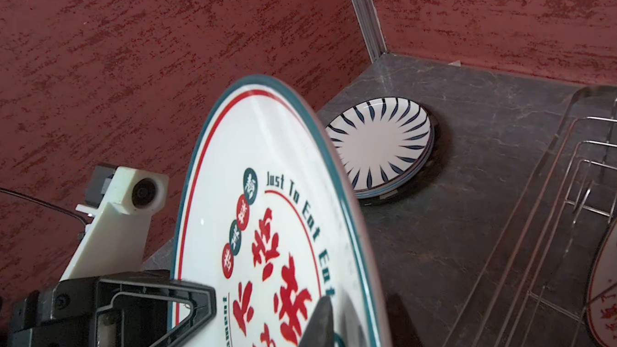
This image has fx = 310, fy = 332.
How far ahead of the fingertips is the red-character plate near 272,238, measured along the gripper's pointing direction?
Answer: Around 1.8 in to go.
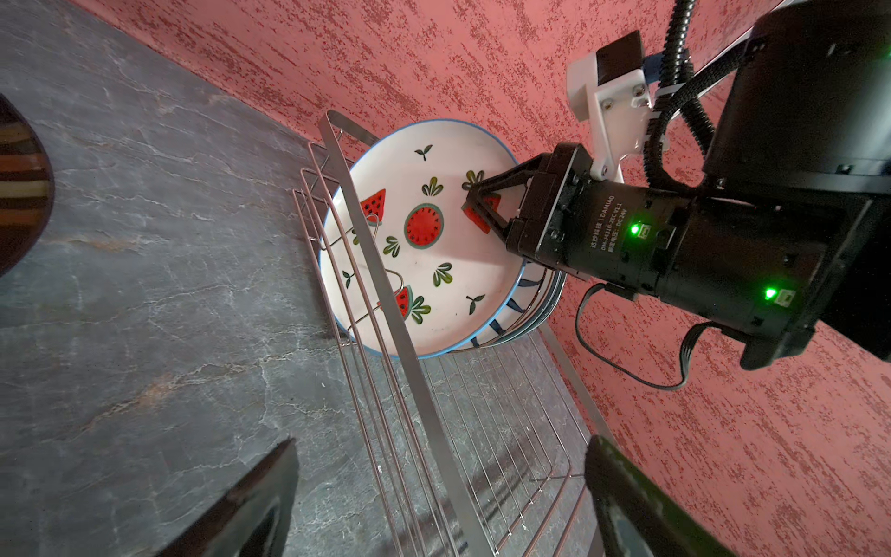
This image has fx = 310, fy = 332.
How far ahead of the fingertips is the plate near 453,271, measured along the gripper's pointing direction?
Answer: Around 7.4 in to go.
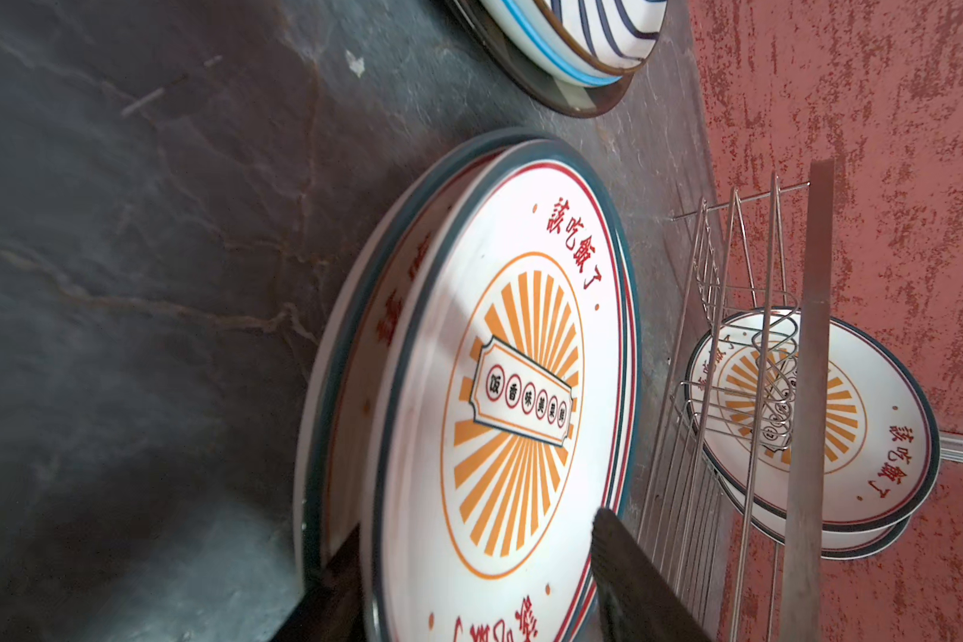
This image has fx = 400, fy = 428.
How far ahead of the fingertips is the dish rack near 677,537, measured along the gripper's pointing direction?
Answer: Around 8.3 in to go.
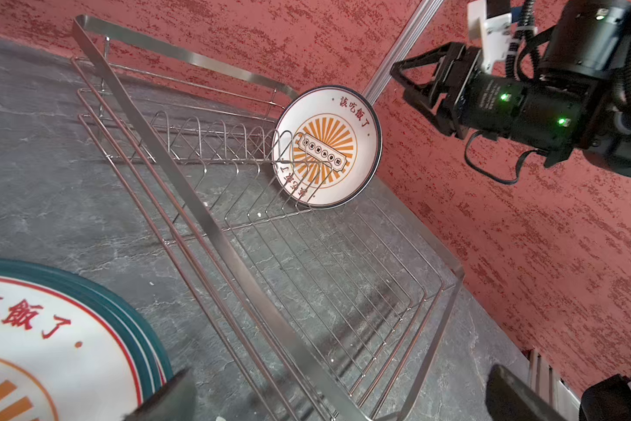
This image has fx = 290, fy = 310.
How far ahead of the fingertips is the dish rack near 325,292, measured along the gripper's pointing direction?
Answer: Around 9.1 in to go.
